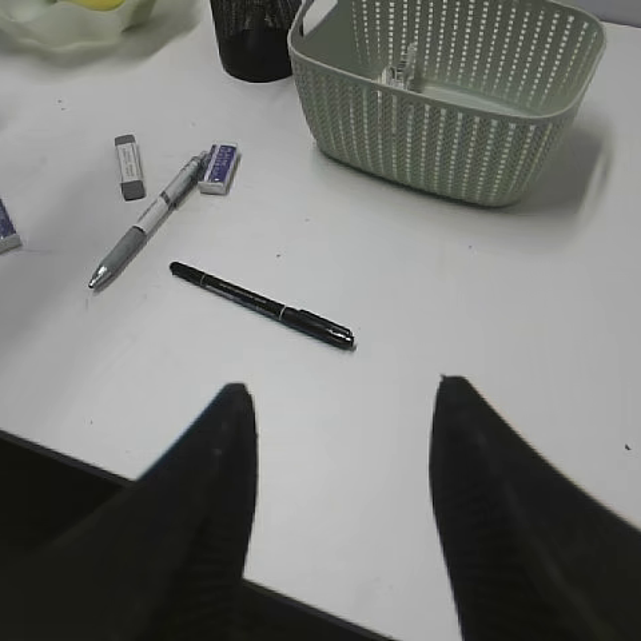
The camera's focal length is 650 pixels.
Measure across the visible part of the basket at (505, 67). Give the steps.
Physical size ~ 18.8 cm
Edges: (301, 102), (580, 102)
Size in pixels = 580 - 301 = 279 px
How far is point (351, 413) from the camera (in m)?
0.368
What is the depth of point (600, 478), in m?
0.342
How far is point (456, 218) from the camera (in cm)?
46.2
